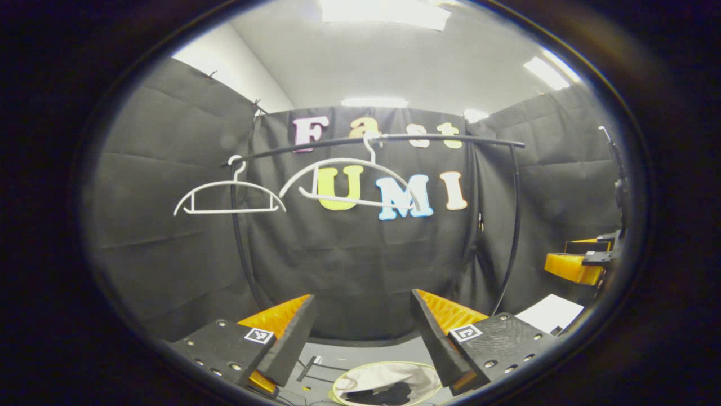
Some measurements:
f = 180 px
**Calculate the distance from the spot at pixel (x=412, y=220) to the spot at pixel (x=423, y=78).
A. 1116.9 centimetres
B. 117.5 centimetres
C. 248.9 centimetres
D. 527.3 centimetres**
C

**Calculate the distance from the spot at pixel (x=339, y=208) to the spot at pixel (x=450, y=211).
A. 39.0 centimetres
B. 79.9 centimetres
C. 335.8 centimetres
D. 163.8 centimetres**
B

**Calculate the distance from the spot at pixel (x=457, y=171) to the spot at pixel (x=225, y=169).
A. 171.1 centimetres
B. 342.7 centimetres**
A

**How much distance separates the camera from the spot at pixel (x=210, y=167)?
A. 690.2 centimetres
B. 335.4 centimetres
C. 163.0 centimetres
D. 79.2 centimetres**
D

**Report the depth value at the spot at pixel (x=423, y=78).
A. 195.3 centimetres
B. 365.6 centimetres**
A

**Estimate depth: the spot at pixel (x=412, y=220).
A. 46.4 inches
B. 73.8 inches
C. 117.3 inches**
A

